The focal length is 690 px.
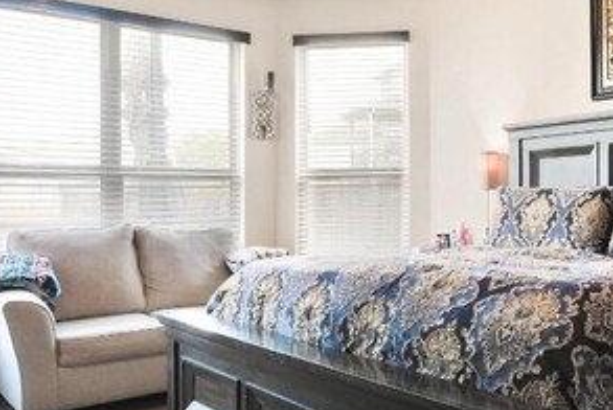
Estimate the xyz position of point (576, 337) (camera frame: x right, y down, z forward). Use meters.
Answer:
(0.65, 0.32, 1.58)

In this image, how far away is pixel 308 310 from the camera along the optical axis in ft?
7.90

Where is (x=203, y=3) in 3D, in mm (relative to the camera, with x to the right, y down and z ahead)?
(-690, -1432, 5174)

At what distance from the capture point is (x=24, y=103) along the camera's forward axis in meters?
4.59

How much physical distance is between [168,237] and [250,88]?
1.37m

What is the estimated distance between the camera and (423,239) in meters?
5.01

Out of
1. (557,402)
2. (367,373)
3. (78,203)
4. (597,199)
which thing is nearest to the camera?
(557,402)

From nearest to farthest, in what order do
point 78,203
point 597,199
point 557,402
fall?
point 557,402 < point 597,199 < point 78,203

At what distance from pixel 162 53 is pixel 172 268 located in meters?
1.55

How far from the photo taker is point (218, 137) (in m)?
5.26

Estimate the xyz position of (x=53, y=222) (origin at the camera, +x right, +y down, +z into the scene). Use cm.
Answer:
(-151, 11, 467)

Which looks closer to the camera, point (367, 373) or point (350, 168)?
point (367, 373)

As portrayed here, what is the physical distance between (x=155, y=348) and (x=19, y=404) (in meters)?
0.63

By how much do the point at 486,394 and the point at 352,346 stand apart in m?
0.60

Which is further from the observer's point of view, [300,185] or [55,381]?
[300,185]

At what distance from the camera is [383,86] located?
5205mm

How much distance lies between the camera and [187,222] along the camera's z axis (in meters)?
5.13

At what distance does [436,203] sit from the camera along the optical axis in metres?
4.97

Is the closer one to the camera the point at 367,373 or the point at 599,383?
the point at 599,383

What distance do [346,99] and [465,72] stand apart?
0.96 meters

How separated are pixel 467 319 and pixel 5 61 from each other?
3668 mm

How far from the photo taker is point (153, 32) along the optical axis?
501 cm

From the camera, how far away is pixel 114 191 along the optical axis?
4864 mm
